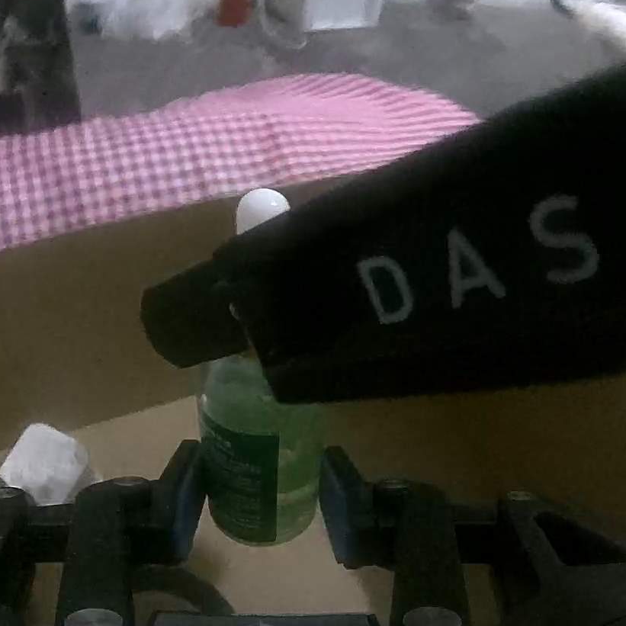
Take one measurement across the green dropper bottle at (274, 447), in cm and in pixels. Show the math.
Real size ≈ 2.7 cm
Endpoints: (204, 454), (321, 443)
Size in the image = √((321 − 204)² + (454 − 443)²) = 118 px
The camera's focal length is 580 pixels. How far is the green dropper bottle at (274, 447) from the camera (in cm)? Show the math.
Depth = focal length × real size / size in the image = 580 × 2.7 / 118 = 13.3 cm
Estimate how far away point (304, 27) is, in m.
1.526
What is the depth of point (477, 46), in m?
1.617
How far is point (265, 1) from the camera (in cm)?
157.3
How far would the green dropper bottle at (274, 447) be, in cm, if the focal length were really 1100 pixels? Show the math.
Depth = focal length × real size / size in the image = 1100 × 2.7 / 118 = 25.2 cm
